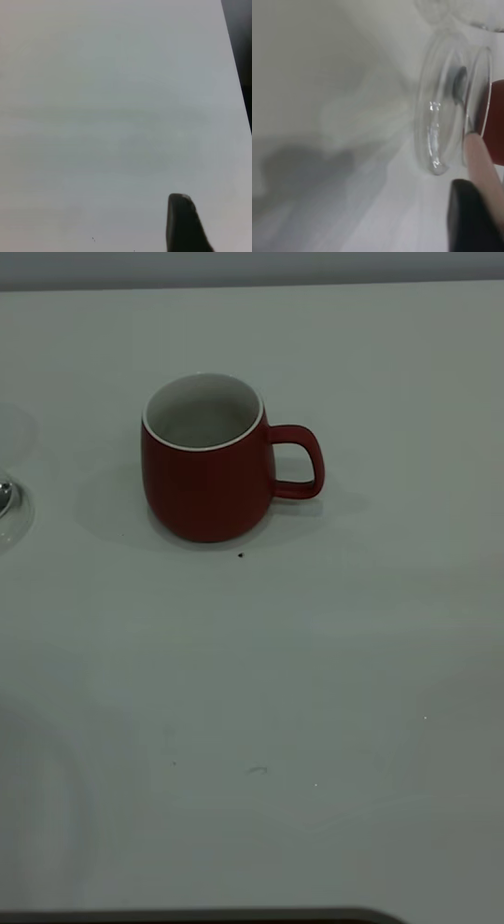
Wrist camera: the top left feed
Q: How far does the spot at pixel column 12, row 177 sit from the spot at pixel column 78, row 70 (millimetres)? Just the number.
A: 228
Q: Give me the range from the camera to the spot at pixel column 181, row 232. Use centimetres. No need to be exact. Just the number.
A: 10
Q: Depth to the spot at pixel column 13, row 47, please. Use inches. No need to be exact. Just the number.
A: 24
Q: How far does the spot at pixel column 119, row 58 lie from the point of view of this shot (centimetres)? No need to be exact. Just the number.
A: 61
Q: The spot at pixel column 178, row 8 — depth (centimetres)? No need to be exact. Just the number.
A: 68
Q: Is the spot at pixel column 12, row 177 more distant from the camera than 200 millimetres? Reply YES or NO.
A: YES
